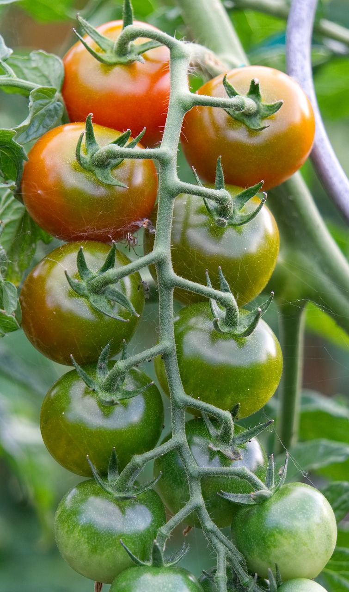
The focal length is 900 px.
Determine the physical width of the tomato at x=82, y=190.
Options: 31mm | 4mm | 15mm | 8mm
31mm
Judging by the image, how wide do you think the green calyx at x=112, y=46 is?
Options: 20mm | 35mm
20mm
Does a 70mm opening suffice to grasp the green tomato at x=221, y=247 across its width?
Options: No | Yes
Yes
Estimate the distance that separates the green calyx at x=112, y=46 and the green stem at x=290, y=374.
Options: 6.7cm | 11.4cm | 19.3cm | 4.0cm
11.4cm
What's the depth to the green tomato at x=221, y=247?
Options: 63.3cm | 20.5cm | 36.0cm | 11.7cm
20.5cm
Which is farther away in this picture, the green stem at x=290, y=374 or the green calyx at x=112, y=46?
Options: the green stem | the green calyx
the green stem
